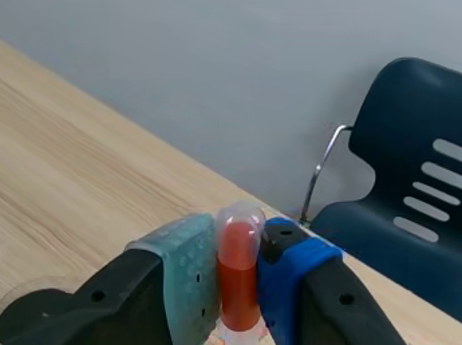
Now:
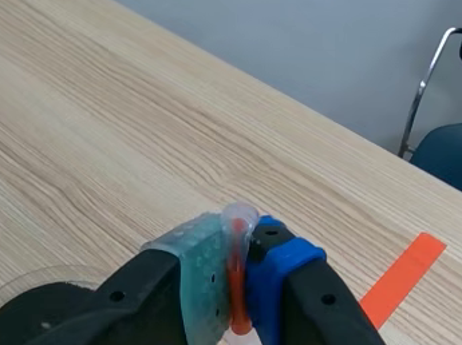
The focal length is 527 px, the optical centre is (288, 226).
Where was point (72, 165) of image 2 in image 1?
[55, 210]
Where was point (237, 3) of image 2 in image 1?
[169, 90]
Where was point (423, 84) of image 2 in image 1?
[319, 168]
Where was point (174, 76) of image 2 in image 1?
[128, 151]
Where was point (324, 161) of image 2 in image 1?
hidden
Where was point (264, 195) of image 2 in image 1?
hidden
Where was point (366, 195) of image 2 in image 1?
hidden
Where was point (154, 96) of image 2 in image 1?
[113, 165]
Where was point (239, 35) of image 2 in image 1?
[168, 116]
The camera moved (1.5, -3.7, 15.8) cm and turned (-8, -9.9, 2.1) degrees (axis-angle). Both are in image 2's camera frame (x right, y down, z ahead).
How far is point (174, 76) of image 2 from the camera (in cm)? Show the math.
Match in image 1: (128, 151)
Lens distortion: small
Without the rotation = (128, 151) rotated by (8, 9.9, -2.1) degrees = (216, 82)
Disparity in x = 216 - 174 = 42 px
Pixels from centre = 216 - 288 = -72 px
Depth = (focal length * move right - pixels from centre * move ahead) / disparity = (527 * 1.5 - (-72) * 15.8) / 42 = (790.5 - (-1137.6)) / 42 = 1928.1 / 42 = 45.9 cm
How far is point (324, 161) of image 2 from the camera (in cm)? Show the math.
Match in image 1: hidden, so can't triangulate
Depth ≈ 41.1 cm
